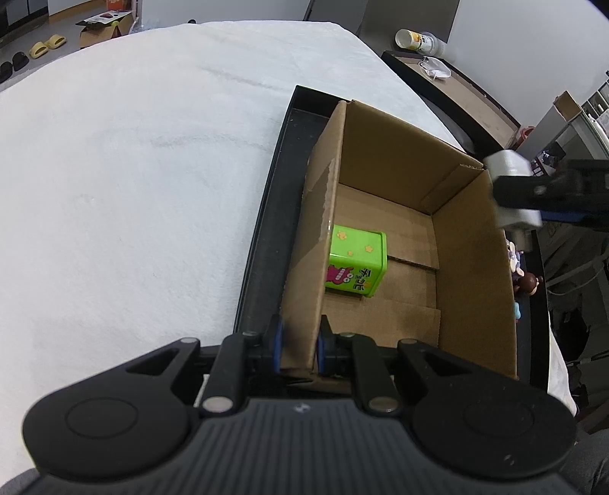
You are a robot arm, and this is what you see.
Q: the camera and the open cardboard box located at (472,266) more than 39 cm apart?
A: No
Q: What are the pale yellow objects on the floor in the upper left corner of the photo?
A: A pair of slippers
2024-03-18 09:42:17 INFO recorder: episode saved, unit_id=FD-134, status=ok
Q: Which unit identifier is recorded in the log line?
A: The recorded unit identifier is FD-134.
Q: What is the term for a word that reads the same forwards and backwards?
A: A palindrome
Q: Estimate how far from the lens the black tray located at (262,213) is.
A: 23.1 cm
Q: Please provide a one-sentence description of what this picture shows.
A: A black gripper is positioned at the near end of an open container holding a small bright green item, on a large white surface with assorted objects in the background.
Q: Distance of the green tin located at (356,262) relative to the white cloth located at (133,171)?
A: 21.9 cm
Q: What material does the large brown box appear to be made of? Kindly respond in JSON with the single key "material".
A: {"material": "cardboard"}
